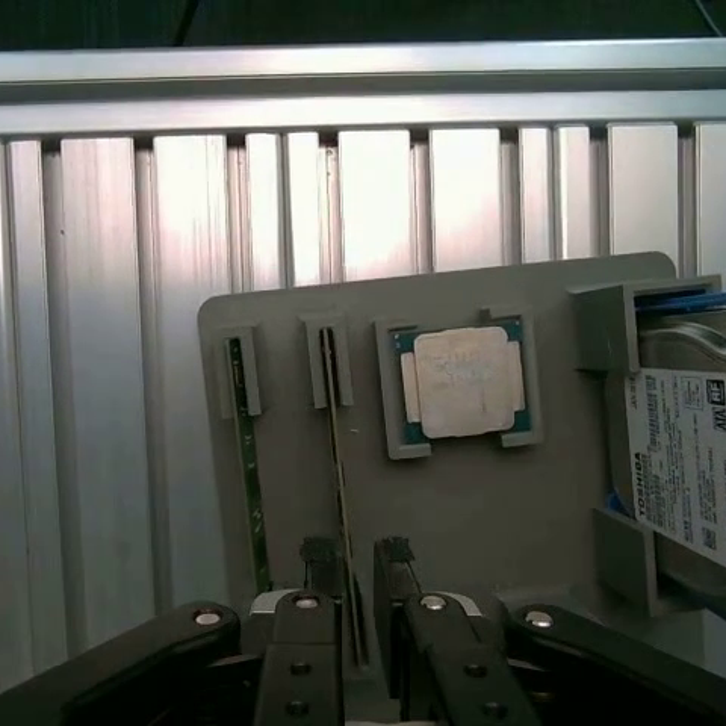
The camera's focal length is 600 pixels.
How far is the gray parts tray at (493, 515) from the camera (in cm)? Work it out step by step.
Real size ≈ 16.8 cm
Edges: (216, 470), (603, 430)
Size in pixels = √((603 − 216)² + (470 − 430)²) = 389 px
Distance = focal length × real size ÷ size in pixels = 600 × 16.8 ÷ 389 = 25.9 cm
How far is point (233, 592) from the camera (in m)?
0.258
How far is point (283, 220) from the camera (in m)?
0.260
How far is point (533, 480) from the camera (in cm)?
25.6
